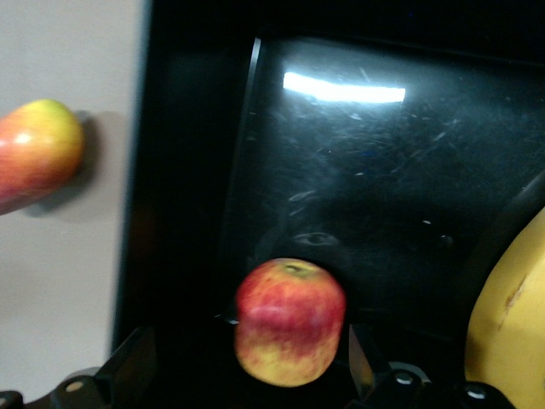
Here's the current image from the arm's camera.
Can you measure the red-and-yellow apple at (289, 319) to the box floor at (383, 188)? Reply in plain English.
Roughly 10.2 cm.

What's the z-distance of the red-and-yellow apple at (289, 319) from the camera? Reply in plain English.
Estimated at 18.2 cm.

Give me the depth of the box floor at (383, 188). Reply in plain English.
Somewhere near 21.4 cm.

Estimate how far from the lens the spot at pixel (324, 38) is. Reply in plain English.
The depth is 20.6 cm.

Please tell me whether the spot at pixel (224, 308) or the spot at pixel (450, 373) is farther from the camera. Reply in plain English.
The spot at pixel (224, 308) lies farther out.

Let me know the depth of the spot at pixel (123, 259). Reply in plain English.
Around 15.8 cm.

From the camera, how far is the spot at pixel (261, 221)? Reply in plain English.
Looks like 24.2 cm.

